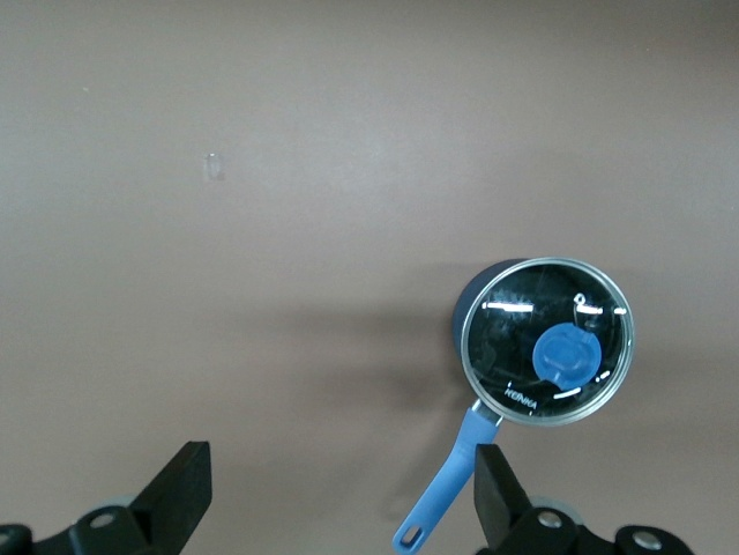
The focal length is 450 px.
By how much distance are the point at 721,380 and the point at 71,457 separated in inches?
31.23

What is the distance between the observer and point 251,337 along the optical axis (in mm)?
523

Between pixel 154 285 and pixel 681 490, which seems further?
pixel 681 490

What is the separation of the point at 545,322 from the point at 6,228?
1.982 feet

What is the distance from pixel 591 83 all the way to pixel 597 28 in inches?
2.28

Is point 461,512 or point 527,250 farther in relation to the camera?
point 461,512

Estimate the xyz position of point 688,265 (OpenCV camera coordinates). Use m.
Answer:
(0.367, -0.020, 0.515)

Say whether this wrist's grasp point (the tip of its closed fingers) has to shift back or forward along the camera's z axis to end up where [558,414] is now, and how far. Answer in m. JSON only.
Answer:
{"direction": "forward", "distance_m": 0.284}

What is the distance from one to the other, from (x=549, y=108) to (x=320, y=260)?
306 millimetres

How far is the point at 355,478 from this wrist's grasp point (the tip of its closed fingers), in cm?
42.2

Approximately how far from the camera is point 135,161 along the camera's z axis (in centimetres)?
49.9

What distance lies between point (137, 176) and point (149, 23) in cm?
16.4

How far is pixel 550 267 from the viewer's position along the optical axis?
0.440 m

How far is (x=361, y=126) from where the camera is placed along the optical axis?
495 mm

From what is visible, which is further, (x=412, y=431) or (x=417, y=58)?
(x=412, y=431)

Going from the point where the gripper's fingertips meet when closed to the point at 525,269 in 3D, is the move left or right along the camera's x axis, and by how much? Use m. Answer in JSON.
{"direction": "right", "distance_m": 0.161}

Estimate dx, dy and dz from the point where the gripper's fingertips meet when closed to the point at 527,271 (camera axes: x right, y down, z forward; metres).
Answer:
(0.162, -0.073, 0.276)

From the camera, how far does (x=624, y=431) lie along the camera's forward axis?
1.775ft

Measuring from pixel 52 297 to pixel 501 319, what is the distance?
0.507 meters

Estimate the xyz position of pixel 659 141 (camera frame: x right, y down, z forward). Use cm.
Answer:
(32.2, -15.8, 49.8)

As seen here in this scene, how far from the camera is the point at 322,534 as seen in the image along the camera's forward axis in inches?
21.89

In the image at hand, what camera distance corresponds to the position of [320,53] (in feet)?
1.594

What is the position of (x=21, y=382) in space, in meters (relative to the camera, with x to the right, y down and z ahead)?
(-0.421, 0.119, 0.530)

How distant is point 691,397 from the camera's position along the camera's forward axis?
0.535m

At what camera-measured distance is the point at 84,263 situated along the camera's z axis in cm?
51.3
